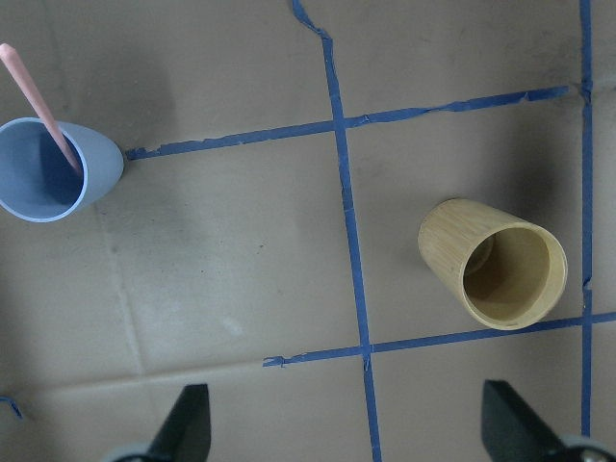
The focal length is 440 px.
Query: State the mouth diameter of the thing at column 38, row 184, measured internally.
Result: Roughly 7.4 centimeters.
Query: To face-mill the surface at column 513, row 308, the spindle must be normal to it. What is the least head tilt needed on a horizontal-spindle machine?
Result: Roughly 2°.
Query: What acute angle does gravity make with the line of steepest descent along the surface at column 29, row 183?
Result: Roughly 2°.
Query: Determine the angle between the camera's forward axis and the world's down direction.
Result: Roughly 13°.
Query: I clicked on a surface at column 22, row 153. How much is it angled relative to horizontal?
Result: Roughly 89°.
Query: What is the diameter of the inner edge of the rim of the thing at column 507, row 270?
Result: Roughly 7.6 centimeters.
